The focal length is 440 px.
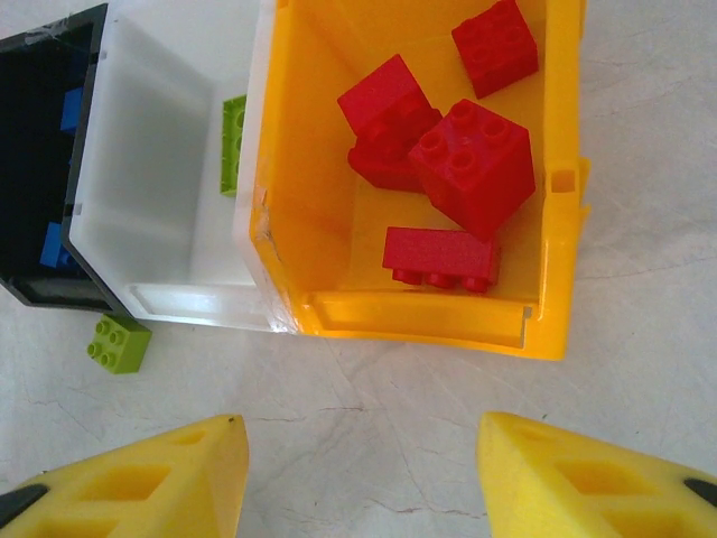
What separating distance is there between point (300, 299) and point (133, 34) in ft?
0.620

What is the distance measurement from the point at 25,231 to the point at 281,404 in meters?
0.230

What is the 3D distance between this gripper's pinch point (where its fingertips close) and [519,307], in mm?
98

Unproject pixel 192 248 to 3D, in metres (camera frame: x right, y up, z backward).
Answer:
(-0.109, 0.015, -0.298)

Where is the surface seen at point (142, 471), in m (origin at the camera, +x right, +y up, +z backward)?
(-0.034, -0.032, -0.071)

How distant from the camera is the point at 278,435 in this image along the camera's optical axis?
254 mm

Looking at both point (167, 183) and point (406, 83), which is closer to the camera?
point (406, 83)

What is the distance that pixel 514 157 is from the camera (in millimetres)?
157

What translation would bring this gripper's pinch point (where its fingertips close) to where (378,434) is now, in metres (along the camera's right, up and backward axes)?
(0.011, -0.050, -0.136)

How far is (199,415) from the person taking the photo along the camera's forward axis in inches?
11.04

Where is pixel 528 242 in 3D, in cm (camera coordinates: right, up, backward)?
(8.3, 1.3, -20.7)

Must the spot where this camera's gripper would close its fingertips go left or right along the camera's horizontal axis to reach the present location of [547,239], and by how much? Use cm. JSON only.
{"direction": "right", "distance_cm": 5.9}

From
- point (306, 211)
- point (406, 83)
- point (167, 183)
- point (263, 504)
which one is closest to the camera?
point (406, 83)

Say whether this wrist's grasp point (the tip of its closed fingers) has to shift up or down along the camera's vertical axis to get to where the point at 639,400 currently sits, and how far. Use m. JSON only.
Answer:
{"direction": "down", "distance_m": 0.020}

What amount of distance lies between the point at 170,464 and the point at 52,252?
31.2 centimetres

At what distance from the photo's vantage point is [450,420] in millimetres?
214

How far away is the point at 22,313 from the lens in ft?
1.239

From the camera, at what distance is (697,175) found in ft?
0.607

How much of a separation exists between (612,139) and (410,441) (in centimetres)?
17.3

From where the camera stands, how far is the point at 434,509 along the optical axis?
8.33 inches

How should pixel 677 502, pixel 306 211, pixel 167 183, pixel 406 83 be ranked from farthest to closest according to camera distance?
1. pixel 167 183
2. pixel 306 211
3. pixel 406 83
4. pixel 677 502

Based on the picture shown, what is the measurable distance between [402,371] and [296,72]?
0.501ft

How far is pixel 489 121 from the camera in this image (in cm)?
15.5

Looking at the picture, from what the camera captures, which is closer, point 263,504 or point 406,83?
point 406,83

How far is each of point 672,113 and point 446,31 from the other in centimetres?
11.5

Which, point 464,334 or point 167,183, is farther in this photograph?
point 167,183

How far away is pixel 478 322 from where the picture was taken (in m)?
0.176
